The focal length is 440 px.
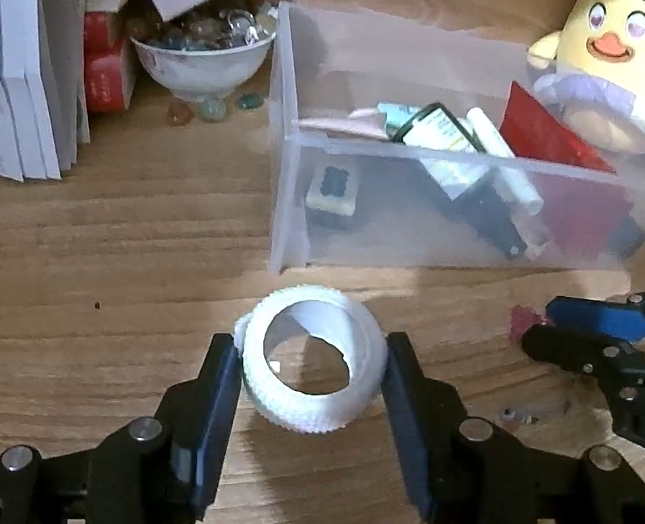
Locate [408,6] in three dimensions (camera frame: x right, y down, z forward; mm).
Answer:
(80, -230, 348)

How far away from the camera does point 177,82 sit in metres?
0.264

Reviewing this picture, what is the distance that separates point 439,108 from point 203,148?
0.146 m

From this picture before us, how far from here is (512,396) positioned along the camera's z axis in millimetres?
185

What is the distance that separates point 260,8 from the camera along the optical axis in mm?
285

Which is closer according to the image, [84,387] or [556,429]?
[84,387]

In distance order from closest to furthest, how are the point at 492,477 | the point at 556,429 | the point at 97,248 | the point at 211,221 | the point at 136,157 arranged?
1. the point at 492,477
2. the point at 556,429
3. the point at 97,248
4. the point at 211,221
5. the point at 136,157

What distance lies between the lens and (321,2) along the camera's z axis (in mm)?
330

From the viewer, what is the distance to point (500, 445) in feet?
0.235

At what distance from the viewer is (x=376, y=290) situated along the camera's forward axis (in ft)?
0.704

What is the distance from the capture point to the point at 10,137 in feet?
0.635

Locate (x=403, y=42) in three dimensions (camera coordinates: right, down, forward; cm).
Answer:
(5.8, -15.2, 27.6)

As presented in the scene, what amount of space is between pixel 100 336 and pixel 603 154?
36.1 centimetres

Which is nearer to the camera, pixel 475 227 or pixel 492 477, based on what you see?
pixel 492 477

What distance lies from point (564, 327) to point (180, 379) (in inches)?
7.28

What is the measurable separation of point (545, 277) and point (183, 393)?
0.727 feet

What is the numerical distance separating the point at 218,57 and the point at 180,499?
251 mm

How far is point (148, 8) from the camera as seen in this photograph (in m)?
0.242

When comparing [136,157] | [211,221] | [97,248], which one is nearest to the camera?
[97,248]

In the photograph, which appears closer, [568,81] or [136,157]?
[136,157]

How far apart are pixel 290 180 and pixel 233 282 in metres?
0.063

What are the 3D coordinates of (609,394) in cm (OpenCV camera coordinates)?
(11.2, 5.3, 14.1)

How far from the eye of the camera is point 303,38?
0.271m
